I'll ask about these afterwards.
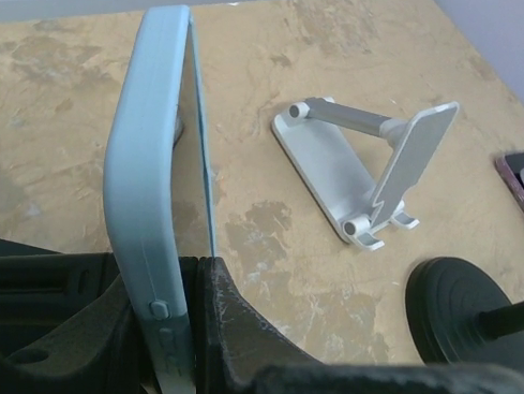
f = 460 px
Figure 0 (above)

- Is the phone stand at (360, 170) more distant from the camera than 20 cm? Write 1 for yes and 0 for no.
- 1
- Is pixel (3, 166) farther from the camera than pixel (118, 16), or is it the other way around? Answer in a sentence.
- The more distant is pixel (118, 16).
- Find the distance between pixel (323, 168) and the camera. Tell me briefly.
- 35.2 cm, roughly.
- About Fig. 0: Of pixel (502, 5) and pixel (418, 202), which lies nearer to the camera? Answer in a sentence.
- Pixel (418, 202) is closest.
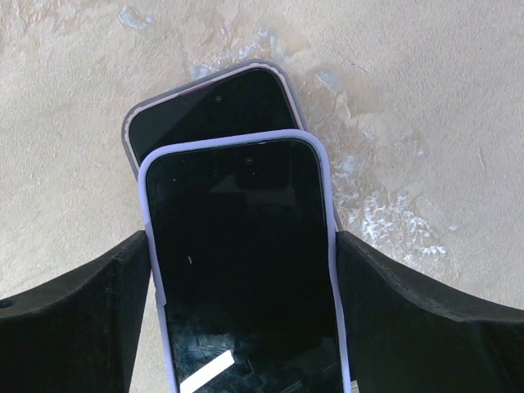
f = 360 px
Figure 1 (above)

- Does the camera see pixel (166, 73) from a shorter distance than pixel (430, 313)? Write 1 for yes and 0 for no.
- 0
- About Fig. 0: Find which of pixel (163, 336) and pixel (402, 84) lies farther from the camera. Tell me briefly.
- Pixel (402, 84), by depth.
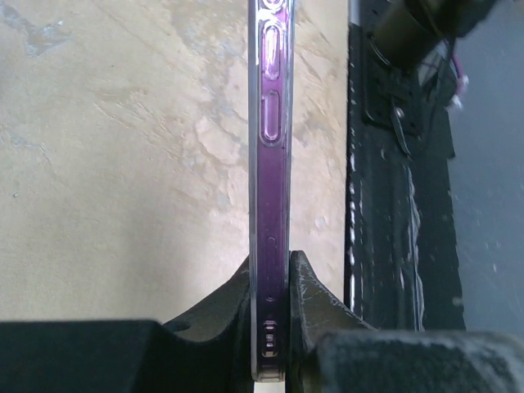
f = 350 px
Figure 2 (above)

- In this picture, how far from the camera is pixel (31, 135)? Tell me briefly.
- Maybe 23.9 cm.
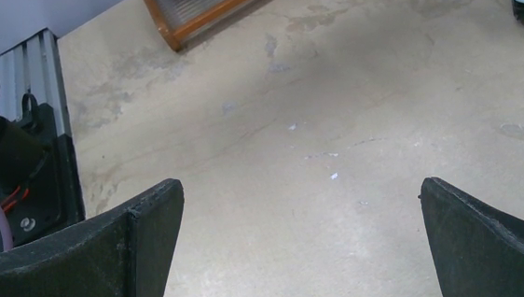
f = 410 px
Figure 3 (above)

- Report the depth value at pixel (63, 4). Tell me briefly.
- Around 66.7 cm.
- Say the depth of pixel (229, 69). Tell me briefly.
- 47.5 cm from the camera.
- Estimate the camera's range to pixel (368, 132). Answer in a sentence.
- The camera is 35.8 cm from pixel (368, 132).
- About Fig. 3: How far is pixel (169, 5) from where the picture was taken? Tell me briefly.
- About 56.5 cm from the camera.
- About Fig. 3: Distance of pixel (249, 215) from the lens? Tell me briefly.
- Around 35.9 cm.
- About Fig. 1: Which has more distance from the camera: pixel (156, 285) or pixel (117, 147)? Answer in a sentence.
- That's pixel (117, 147).
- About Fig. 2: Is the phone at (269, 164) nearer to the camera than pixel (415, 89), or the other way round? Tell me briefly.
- The phone at (269, 164).
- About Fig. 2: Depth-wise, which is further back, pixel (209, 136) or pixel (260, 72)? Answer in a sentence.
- The farther one is pixel (209, 136).
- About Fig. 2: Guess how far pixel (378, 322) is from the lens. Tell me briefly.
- 26.2 cm from the camera.
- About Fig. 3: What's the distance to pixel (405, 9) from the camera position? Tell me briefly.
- Roughly 42.2 cm from the viewpoint.
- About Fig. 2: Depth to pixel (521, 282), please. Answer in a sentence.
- The camera is 31.9 cm from pixel (521, 282).
